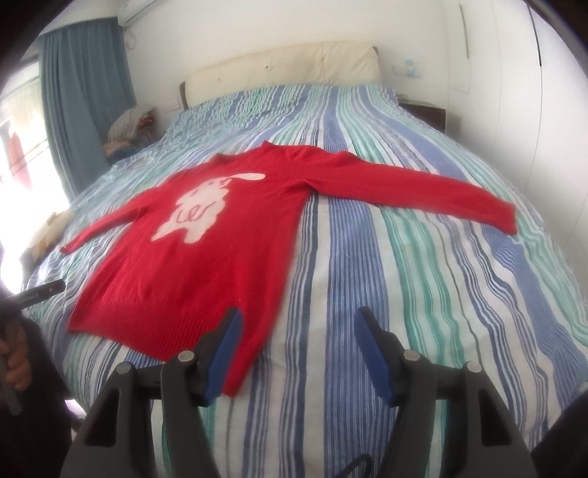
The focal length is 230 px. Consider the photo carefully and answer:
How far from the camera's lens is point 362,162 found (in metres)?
0.370

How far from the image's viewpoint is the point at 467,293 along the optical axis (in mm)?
165

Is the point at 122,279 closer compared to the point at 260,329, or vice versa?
the point at 260,329

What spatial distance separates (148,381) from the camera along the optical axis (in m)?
0.059

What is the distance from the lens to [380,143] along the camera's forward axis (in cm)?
43.8

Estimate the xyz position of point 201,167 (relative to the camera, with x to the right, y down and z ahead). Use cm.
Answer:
(-23.7, -20.7, 49.7)

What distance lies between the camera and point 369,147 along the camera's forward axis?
16.77 inches

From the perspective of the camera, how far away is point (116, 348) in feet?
0.550

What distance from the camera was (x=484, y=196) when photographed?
247 mm

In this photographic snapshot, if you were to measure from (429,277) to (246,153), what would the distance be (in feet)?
1.568

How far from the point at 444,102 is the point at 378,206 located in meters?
1.856

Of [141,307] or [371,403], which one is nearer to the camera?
[371,403]

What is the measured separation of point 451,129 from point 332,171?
175.1cm

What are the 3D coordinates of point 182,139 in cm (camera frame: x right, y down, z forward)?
(-68.8, -67.3, 110.6)

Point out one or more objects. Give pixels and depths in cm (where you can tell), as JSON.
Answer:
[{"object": "cream headboard", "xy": [279, 69], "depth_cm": 124.9}, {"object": "blue curtain", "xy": [84, 110]}]

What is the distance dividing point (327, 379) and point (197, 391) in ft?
0.354

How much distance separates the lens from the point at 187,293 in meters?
0.207

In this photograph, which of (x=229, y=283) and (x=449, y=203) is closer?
(x=229, y=283)
